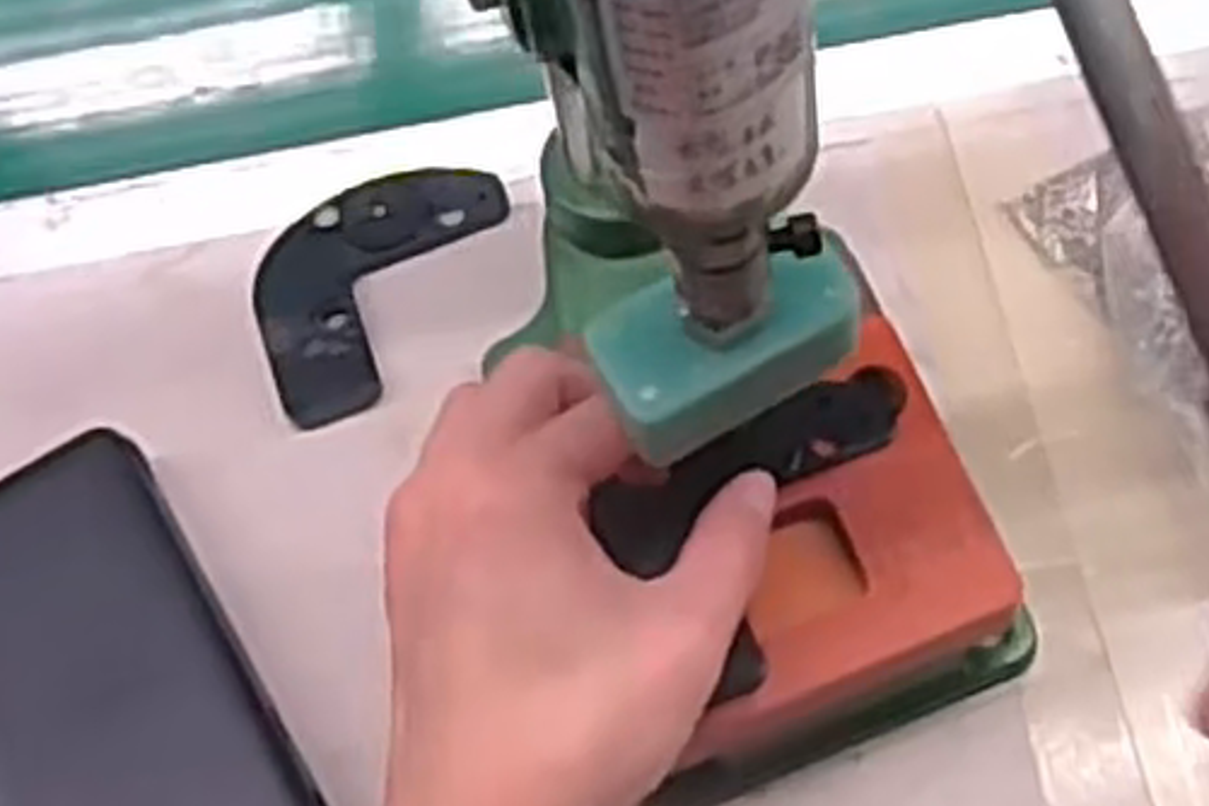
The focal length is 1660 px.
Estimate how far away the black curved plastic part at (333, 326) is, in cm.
53.0
